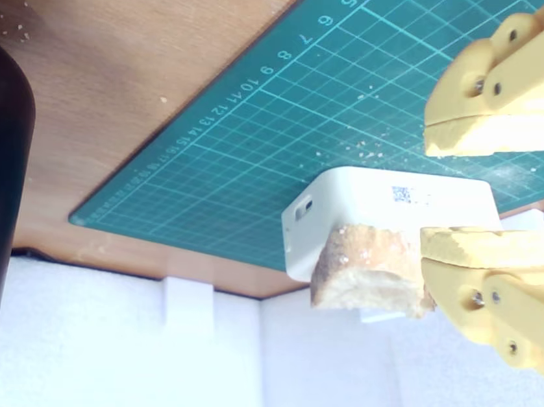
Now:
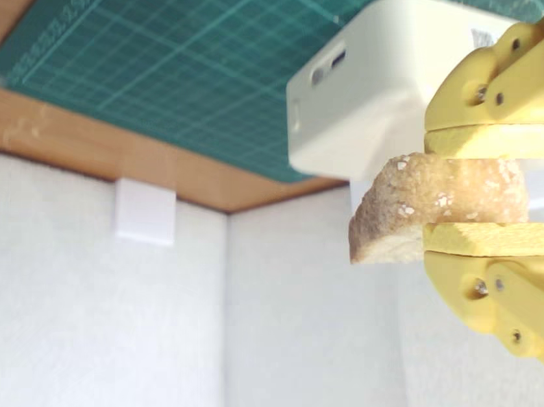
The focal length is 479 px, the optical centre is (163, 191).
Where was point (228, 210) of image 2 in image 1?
[259, 297]
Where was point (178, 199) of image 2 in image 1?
[216, 290]
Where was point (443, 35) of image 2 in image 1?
[371, 193]
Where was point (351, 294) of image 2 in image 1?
[365, 368]
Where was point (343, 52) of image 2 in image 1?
[311, 201]
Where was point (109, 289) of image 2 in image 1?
[163, 371]
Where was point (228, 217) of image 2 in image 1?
[259, 302]
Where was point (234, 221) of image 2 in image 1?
[264, 305]
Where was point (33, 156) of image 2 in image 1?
[99, 265]
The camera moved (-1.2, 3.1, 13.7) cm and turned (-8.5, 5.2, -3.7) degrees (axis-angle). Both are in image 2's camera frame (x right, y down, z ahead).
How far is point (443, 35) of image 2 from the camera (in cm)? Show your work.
In image 1: (371, 193)
Lens distortion: small
Corrected for the turn = (371, 193) rotated by (8.5, -5.2, 3.7) degrees = (324, 134)
Disparity in x = 324 − 443 = -119 px
Pixels from centre = 324 − 163 = 161 px
Depth = (focal length × move right − pixels from centre × move ahead) / disparity = (479 × (-1.2) − 161 × 13.7) / (-119) = (-574.8 − 2205.7) / (-119) = -2780.5 / (-119) = 23.4 cm
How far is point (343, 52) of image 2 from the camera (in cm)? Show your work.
In image 1: (311, 201)
Lens distortion: small
Corrected for the turn = (311, 201) rotated by (8.5, -5.2, 3.7) degrees = (267, 138)
Disparity in y = 138 − 52 = 86 px
Pixels from centre = 138 − 191 = -53 px
Depth = (focal length × move down − pixels from centre × move ahead) / disparity = (479 × 3.1 − (-53) × 13.7) / 86 = (1484.9 − (-726.1)) / 86 = 2211 / 86 = 25.7 cm
